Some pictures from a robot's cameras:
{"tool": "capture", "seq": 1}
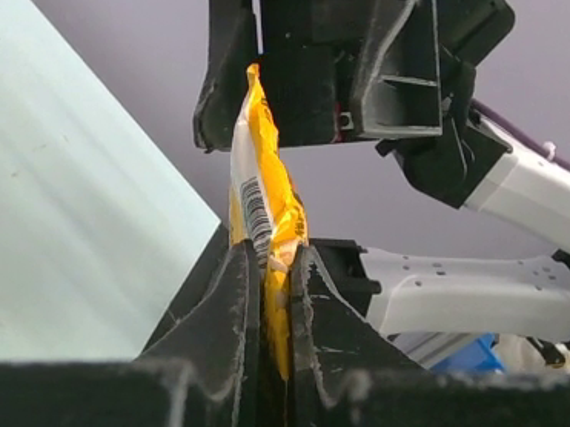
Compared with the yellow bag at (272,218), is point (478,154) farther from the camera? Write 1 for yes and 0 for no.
1
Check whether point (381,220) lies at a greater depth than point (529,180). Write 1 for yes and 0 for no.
1
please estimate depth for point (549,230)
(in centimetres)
It's roughly 46.7 centimeters from the lens.
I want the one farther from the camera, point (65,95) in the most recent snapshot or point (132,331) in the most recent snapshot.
My answer is point (65,95) in the most recent snapshot.
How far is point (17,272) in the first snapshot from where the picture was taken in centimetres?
Depth: 40.1 centimeters.
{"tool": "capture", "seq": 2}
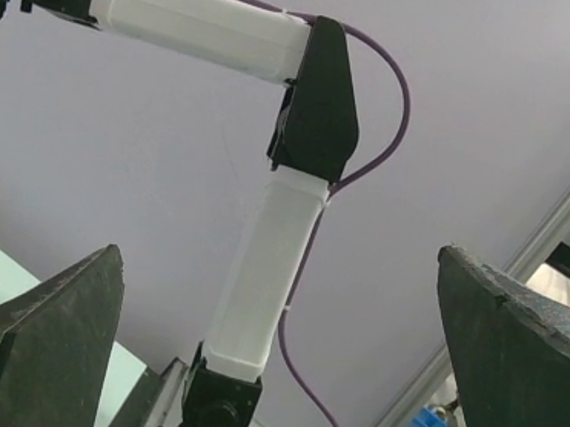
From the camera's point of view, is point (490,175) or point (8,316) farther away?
Point (490,175) is farther.
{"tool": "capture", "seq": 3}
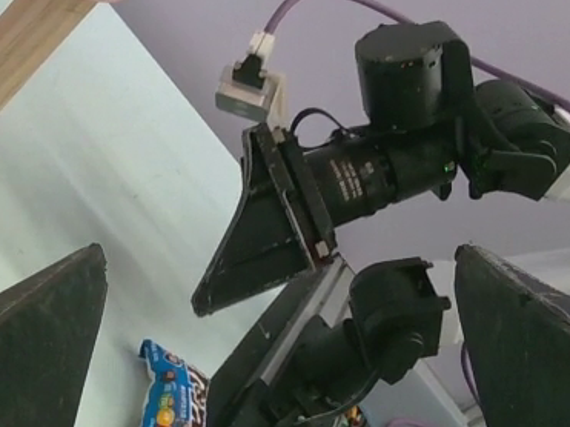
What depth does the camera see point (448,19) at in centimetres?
It's about 76.8 centimeters away.
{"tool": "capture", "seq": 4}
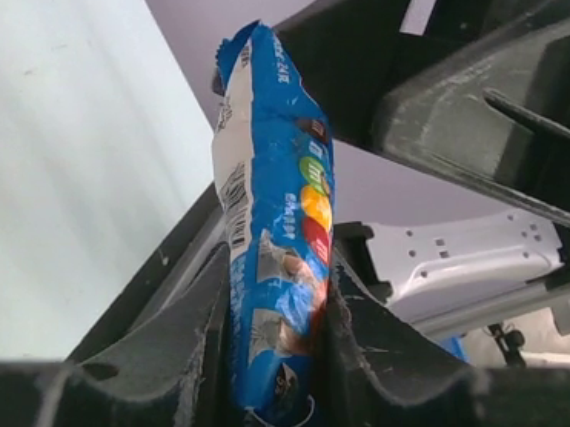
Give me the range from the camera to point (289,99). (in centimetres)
The camera is 14.6 centimeters from point (289,99).
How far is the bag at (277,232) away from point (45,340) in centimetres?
Approximately 27.1 centimeters.
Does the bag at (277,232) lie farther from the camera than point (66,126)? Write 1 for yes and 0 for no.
0
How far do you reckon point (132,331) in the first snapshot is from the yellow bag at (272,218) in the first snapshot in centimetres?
Straight line: 35.5 centimeters.
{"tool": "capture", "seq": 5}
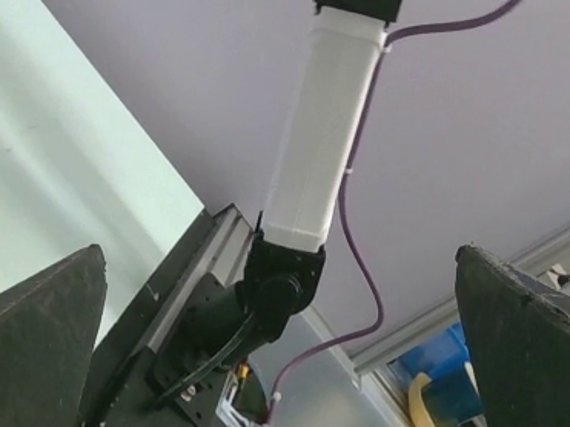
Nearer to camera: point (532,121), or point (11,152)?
Point (11,152), by the look of it.
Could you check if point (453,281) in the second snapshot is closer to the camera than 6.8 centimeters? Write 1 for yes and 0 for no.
0
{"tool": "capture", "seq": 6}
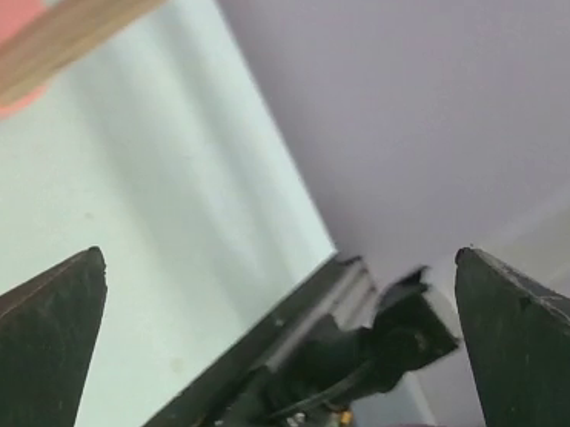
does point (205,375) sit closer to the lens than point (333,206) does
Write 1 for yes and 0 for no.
1
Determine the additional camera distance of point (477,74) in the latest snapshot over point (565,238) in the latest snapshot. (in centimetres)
Roughly 31.3 centimeters.
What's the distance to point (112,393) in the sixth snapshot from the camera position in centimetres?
Roughly 35.9 centimeters.
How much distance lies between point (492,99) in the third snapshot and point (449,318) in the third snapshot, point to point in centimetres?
roughly 18.5 centimeters
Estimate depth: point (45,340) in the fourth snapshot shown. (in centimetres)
Around 34.4 centimeters.
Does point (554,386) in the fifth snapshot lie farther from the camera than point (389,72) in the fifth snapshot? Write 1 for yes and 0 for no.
0
